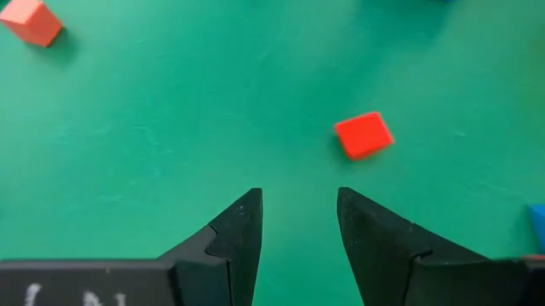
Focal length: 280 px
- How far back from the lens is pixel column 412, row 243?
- 6.3 cm.
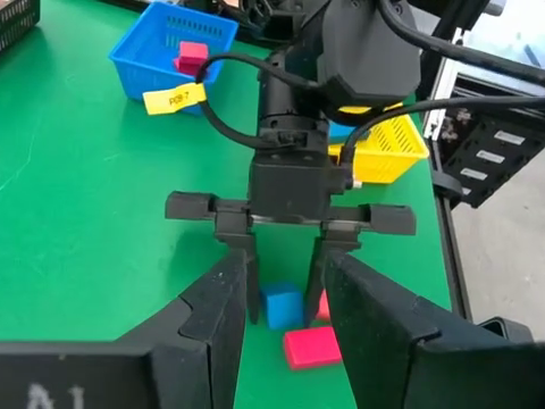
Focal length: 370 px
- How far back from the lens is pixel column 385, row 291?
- 7.8 cm.
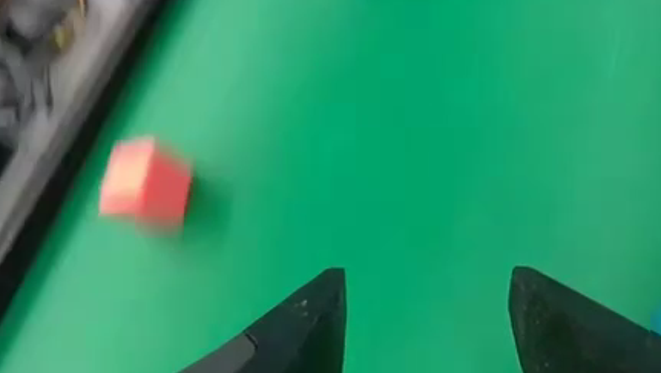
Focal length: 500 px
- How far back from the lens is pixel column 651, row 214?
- 16.4 cm.
